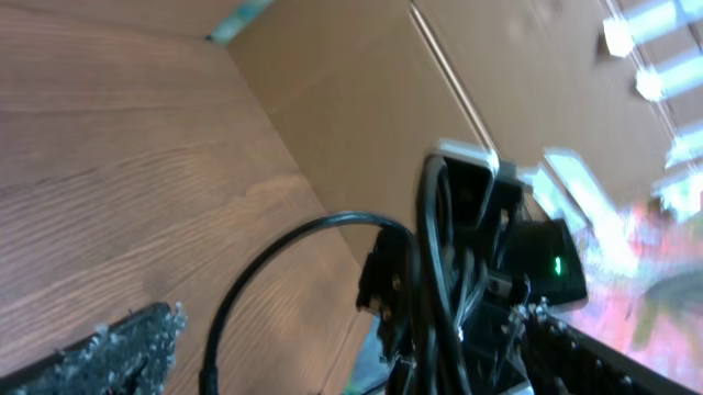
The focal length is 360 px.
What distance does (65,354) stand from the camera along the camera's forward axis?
0.210 feet

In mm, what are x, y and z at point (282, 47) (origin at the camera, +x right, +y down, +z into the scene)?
(-171, -369, 872)

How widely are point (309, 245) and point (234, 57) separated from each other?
0.52m

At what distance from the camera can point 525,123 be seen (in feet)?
2.50

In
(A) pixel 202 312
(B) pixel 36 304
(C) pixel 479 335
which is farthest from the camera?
(A) pixel 202 312

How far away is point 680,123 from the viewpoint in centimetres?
68.0

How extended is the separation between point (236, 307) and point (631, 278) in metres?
0.84

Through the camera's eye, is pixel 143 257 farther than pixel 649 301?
No

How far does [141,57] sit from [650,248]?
43.40 inches

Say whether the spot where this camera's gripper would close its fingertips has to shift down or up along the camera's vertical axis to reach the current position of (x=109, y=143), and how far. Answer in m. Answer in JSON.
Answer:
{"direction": "up", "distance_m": 0.114}

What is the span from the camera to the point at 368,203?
3.019 ft

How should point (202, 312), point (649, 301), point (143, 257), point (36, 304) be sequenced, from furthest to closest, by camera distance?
point (649, 301) > point (202, 312) > point (143, 257) > point (36, 304)

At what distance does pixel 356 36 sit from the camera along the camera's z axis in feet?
2.67

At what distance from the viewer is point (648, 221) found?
29.45 inches

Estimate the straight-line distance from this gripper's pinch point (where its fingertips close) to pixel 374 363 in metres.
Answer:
1.10

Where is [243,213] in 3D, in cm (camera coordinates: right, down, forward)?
(-21.0, 3.0, 68.7)

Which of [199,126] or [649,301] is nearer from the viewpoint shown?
[199,126]

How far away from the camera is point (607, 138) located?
0.72 m

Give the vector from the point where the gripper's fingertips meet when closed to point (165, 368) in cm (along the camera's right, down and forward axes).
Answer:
(-4.7, 1.0, -0.4)

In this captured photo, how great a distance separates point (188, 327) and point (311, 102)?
1.938ft

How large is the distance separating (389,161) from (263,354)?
1.675ft

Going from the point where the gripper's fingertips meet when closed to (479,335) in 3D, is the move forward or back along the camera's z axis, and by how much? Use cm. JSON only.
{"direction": "forward", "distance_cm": 12.7}

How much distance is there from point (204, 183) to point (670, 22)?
0.89 m

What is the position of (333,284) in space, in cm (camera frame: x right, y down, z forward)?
(-4.4, 20.0, 82.6)

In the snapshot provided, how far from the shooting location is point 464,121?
79.6 centimetres

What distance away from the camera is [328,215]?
0.94 meters

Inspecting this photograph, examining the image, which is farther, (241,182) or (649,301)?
(649,301)
